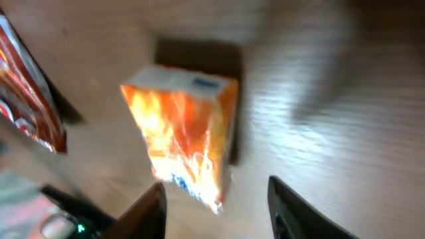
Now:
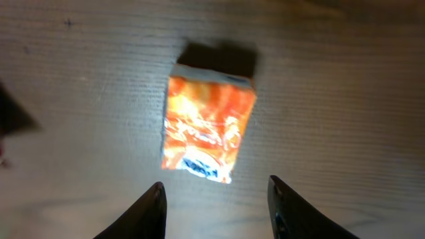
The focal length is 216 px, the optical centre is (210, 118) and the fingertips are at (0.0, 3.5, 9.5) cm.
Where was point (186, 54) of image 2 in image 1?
[159, 52]
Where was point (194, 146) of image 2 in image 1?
[171, 161]
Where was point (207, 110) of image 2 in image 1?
[163, 125]
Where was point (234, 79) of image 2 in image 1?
[201, 83]
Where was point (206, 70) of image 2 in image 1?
[174, 72]
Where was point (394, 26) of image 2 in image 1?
out of view
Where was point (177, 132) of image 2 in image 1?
[154, 143]
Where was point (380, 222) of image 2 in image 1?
out of view
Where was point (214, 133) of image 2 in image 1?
[181, 151]
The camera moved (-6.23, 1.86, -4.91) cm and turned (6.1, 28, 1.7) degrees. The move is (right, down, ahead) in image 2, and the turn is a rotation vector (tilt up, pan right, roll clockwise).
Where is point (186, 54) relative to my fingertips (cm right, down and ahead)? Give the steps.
Same point in image 1: (159, 52)
Lens distortion: small
Without the rotation = (159, 52) rotated by (-6.1, -28, -1.7) degrees = (22, 65)
Disparity in x = 22 − 186 = -164 px
Pixels from centre = 22 − 210 = -188 px
Depth = (focal length × move right − pixels from centre × move ahead) / disparity = (216 × (-6.23) − (-188) × (-4.91)) / (-164) = (-1345.68 − 923.08) / (-164) = -2268.76 / (-164) = 13.8 cm
Right of the camera = (x − centre x) × depth / focal length = (186 − 210) × 13.8 / 216 = -1.5 cm
Down from the camera = (y − centre y) × depth / focal length = (54 − 118) × 13.8 / 216 = -4.1 cm
Offset = (right, down, depth) − fingertips = (-1.5, -4.1, 13.8) − (0.0, 3.5, 9.5) = (-1.5, -7.6, 4.3) cm
Would closing now pinch that exact spot? no
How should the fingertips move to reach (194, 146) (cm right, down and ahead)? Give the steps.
Same point in image 1: (171, 161)
Lens distortion: small
Without the rotation = (171, 161) rotated by (-6.1, -28, -1.7) degrees = (38, 204)
Disparity in x = 38 − 194 = -156 px
Pixels from centre = 38 − 210 = -172 px
Depth = (focal length × move right − pixels from centre × move ahead) / disparity = (216 × (-6.23) − (-172) × (-4.91)) / (-156) = (-1345.68 − 844.52) / (-156) = -2190.2 / (-156) = 14.0 cm
Right of the camera = (x − centre x) × depth / focal length = (194 − 210) × 14.0 / 216 = -1.0 cm
Down from the camera = (y − centre y) × depth / focal length = (146 − 118) × 14.0 / 216 = 1.8 cm
Offset = (right, down, depth) − fingertips = (-1.0, 1.8, 14.0) − (0.0, 3.5, 9.5) = (-1.0, -1.7, 4.5) cm
Would closing now pinch that exact spot? no
